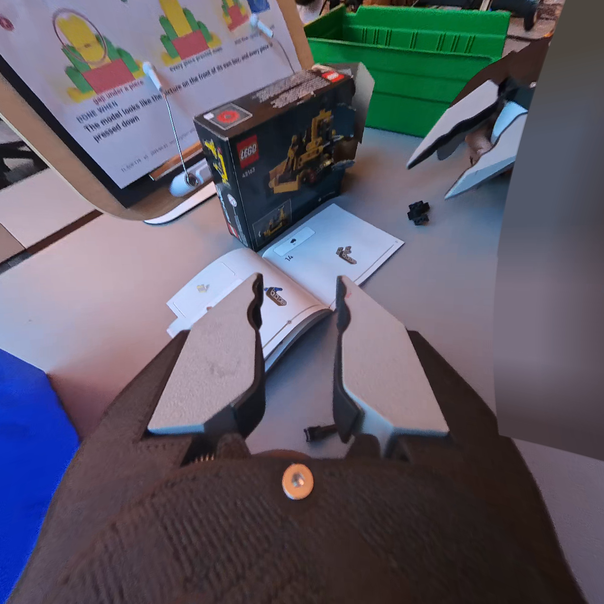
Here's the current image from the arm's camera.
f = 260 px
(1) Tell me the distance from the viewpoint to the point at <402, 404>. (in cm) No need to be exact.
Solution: 7cm
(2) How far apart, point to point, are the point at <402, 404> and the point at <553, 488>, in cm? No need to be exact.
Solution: 19cm
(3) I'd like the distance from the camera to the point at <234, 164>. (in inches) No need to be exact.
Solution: 8in
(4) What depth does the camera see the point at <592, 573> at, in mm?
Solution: 144mm
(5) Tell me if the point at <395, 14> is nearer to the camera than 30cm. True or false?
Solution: false
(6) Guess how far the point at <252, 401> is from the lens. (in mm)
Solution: 71mm
